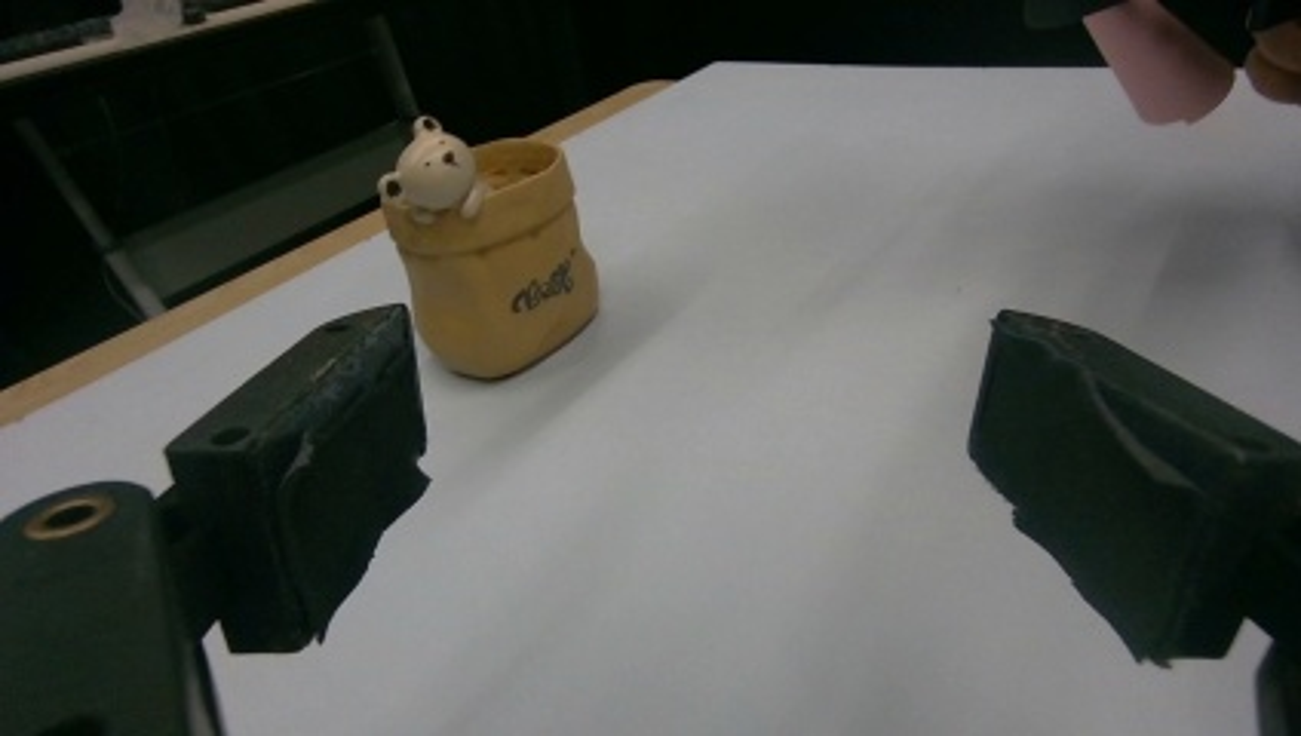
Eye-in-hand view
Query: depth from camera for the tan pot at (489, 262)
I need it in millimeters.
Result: The distance between the lens and the tan pot at (489, 262) is 258 millimeters.
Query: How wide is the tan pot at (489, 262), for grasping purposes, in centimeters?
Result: Side to side, the width of the tan pot at (489, 262) is about 7.2 centimeters.
